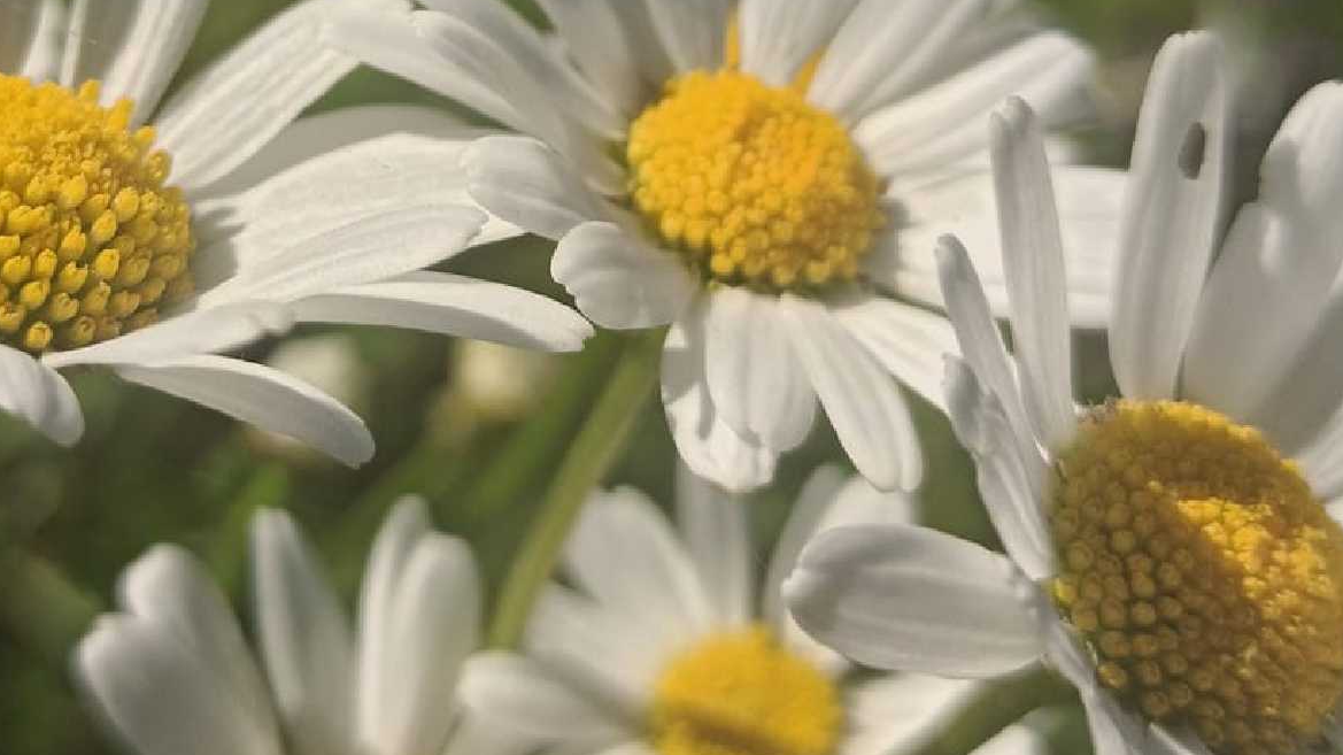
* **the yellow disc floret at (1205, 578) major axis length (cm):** 1.4
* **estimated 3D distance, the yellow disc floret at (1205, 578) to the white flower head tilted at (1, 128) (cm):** 4.7
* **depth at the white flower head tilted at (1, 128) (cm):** 11.2
